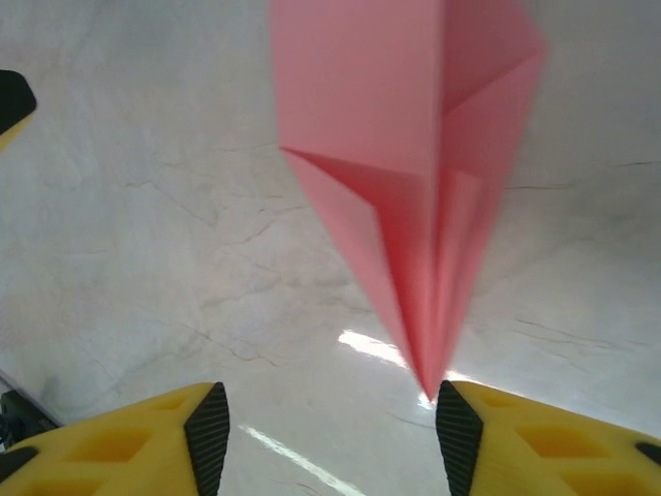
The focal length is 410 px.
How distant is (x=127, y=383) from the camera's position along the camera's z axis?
298mm

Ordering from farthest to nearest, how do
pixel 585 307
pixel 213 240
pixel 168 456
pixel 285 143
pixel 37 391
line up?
pixel 37 391, pixel 213 240, pixel 285 143, pixel 585 307, pixel 168 456

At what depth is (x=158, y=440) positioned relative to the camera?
0.218 feet

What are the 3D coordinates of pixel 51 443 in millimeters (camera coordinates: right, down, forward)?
(-45, 32, 65)

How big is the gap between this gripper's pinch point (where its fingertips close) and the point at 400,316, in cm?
8.7

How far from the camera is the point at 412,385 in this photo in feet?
0.57

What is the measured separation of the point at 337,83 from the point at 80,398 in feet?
1.10

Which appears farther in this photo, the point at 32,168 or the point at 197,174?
the point at 32,168

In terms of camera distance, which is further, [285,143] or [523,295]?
[285,143]

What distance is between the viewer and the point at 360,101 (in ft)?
0.56

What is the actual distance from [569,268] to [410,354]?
0.07 metres

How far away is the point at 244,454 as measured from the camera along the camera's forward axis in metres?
0.24

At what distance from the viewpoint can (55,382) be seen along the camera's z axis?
0.36 metres

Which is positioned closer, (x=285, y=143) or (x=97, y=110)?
(x=285, y=143)

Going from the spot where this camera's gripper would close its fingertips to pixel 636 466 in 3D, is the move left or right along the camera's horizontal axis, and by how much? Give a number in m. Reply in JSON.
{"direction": "right", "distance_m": 0.043}

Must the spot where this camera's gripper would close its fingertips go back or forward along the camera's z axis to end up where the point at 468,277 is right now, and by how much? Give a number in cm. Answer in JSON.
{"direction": "forward", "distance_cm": 6.3}

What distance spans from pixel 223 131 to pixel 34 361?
32.6cm

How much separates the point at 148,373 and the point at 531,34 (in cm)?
28.9

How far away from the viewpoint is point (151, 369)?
0.28m

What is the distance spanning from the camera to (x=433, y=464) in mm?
174

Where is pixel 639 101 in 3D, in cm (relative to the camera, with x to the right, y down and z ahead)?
(9.5, -4.5, 12.2)

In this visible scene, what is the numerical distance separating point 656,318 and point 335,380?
0.13 metres

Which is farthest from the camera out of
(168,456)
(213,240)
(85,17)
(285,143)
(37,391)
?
(37,391)

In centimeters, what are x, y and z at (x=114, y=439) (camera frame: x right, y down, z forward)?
(-3.8, 3.4, 7.1)

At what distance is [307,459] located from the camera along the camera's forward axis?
0.21 m

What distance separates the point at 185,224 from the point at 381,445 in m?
0.16

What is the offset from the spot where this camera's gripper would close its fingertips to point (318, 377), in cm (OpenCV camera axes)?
(-0.5, 2.9, 10.9)
